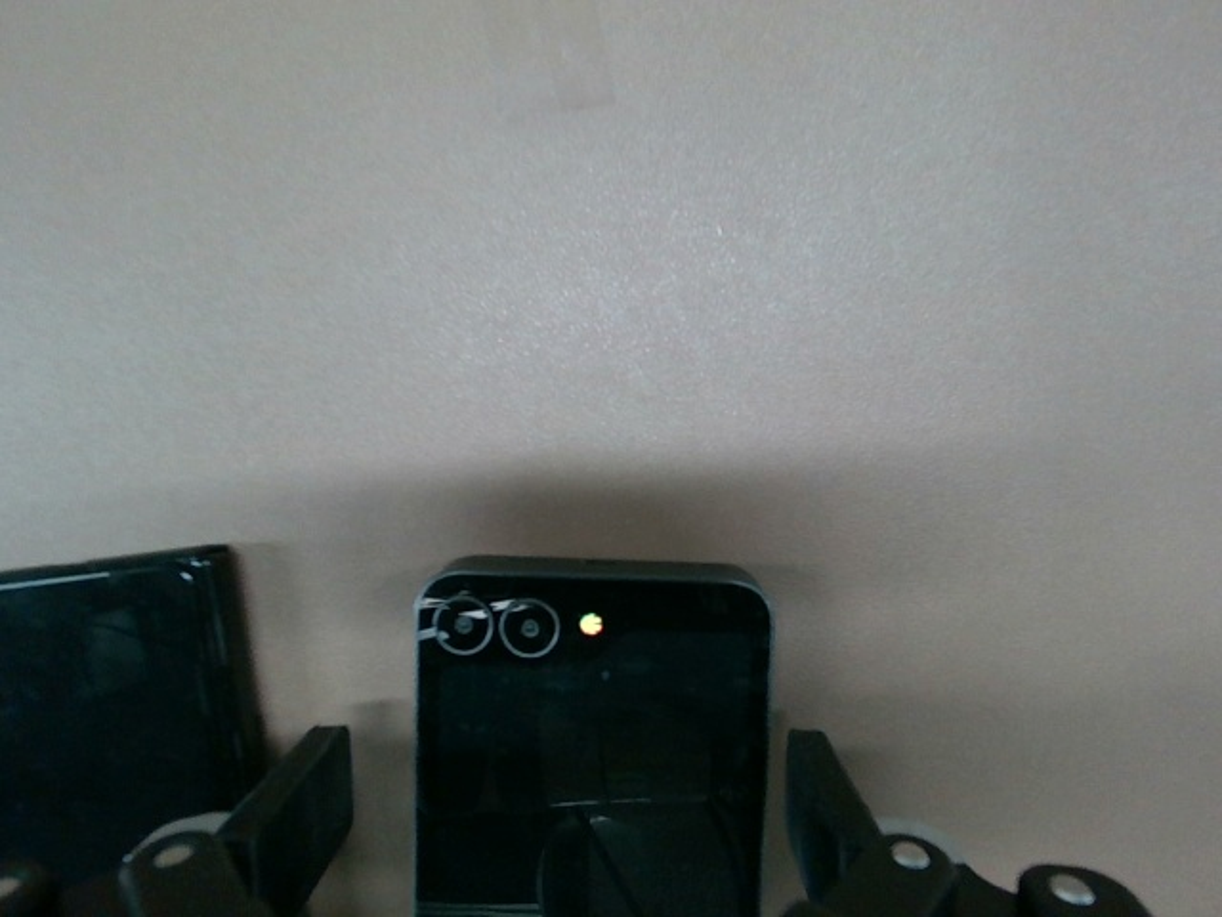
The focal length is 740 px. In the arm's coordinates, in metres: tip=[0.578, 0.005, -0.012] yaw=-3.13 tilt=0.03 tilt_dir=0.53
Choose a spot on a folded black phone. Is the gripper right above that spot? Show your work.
Folded black phone: pixel (594, 736)
Where the gripper would land: (570, 746)
Offset right in the image ≈ 0.007 m
Offset up in the image ≈ 0.012 m
Image right, in the arm's axes = (cos(yaw), sin(yaw)) = (cos(-3.13), sin(-3.13)) = (-1.000, -0.012)
Image up, in the arm's axes = (-sin(yaw), cos(yaw)) = (0.012, -1.000)
Move = offset right · image right + offset up · image up = 0.007 · (-1.000, -0.012) + 0.012 · (0.012, -1.000) = (-0.007, -0.012) m
Goal = tip + move = (0.578, 0.005) + (-0.007, -0.012) = (0.571, -0.007) m
Length of the move = √((-0.007)² + (-0.012)²) = 0.014 m
Lined up (within 0.02 m)? 0.014 < 0.02, so yes
